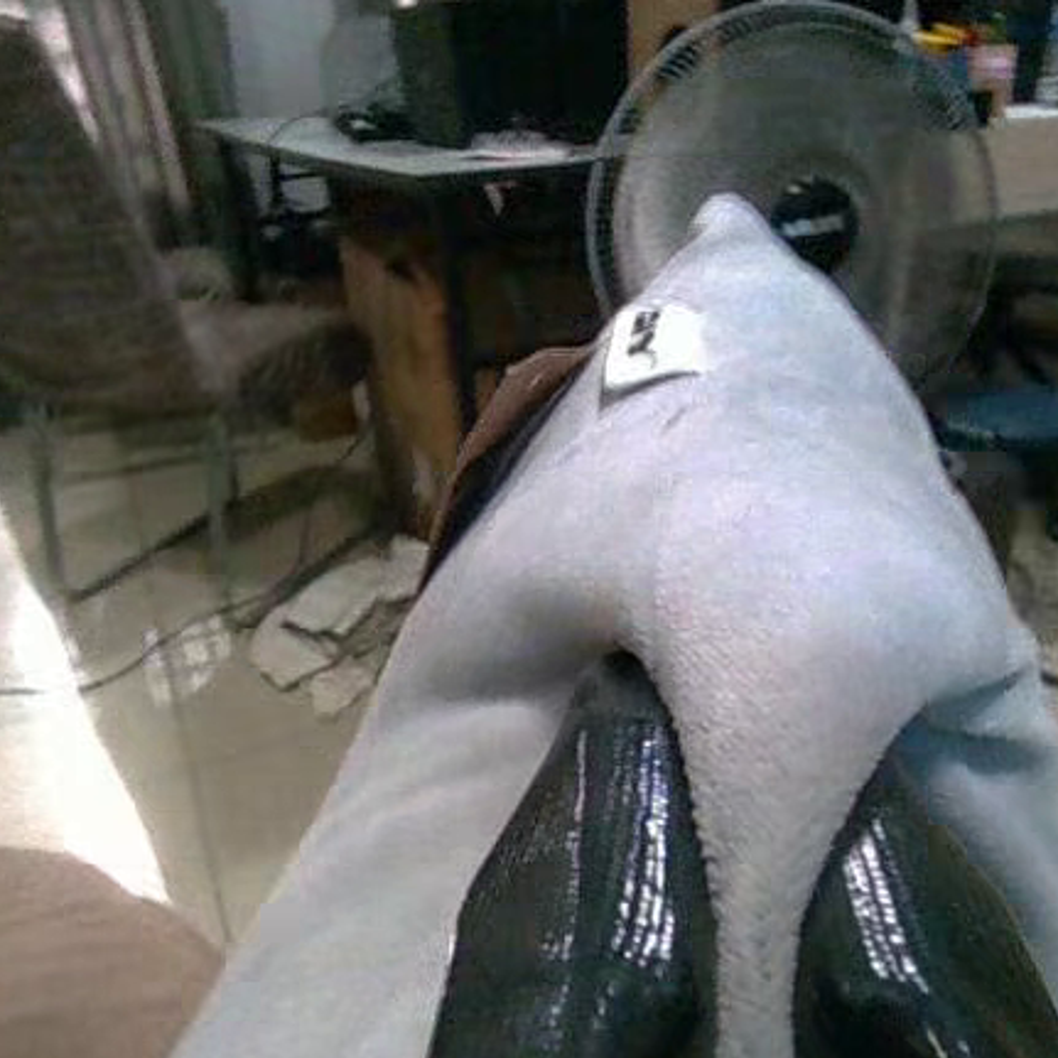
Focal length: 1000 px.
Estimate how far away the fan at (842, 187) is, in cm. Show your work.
Physical span: about 40.4 cm
Edge pixels: (607, 130), (993, 224)
Span in the image = sqrt((993 - 607)^2 + (224 - 130)^2) = 397 px
Distance = focal length * physical span / span in the image = 1000 * 40.4 / 397 = 101.8 cm
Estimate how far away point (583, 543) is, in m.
0.100
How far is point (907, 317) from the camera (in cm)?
102.5
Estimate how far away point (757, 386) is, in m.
0.125
